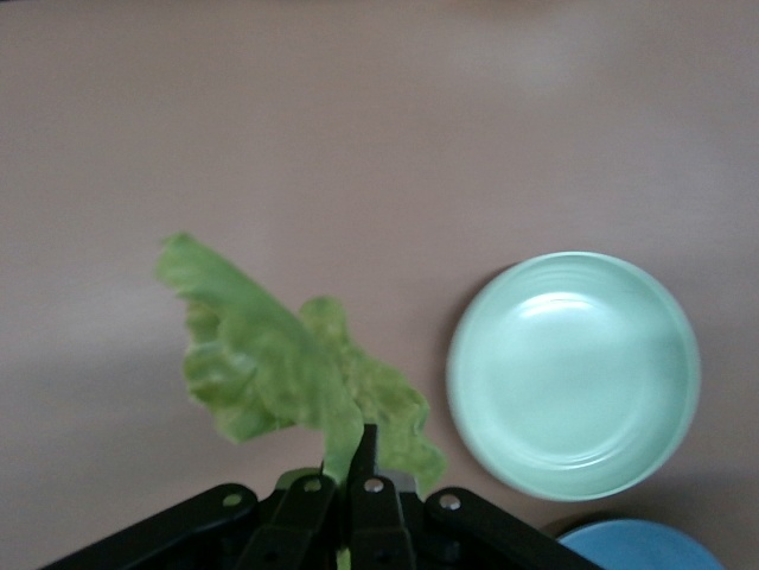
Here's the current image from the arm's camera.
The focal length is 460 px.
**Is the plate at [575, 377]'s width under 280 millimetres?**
yes

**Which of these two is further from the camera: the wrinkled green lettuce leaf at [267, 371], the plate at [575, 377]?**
the plate

